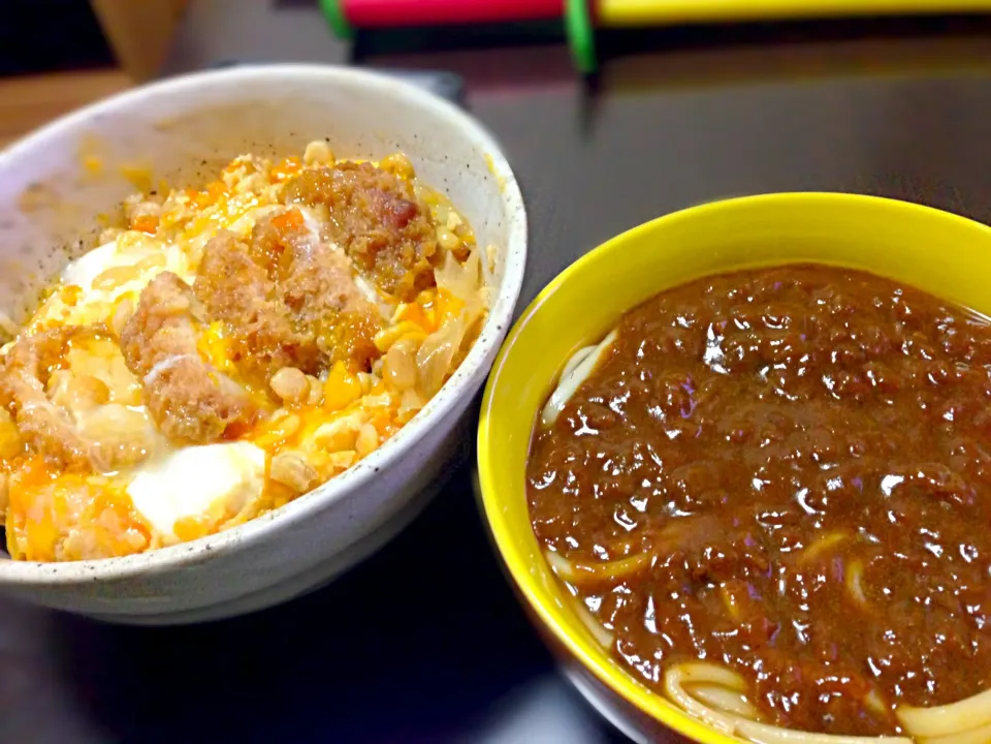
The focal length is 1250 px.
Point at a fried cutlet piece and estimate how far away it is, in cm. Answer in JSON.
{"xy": [179, 367], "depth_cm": 37.8}
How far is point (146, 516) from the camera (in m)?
0.359
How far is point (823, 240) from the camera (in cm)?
39.6
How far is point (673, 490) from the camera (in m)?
0.347
